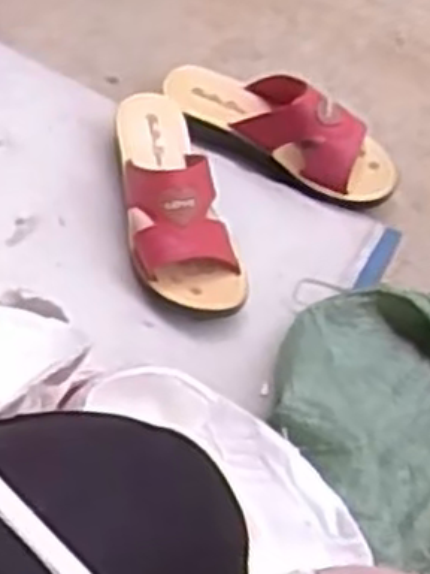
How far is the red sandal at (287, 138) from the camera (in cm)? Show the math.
Endpoints: (181, 65), (392, 194)
True size ≈ 22.6 cm
Size in the image = sqrt((392 - 181)^2 + (194 - 65)^2) = 247 px
Focal length ≈ 1030 px
Distance from the camera = focal length * true size / size in the image = 1030 * 22.6 / 247 = 94.2 cm
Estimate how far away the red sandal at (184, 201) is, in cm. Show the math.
Endpoints: (134, 94), (203, 312)
True size ≈ 19.6 cm
Size in the image = sqrt((203 - 134)^2 + (312 - 94)^2) = 229 px
Distance from the camera = focal length * true size / size in the image = 1030 * 19.6 / 229 = 88.2 cm
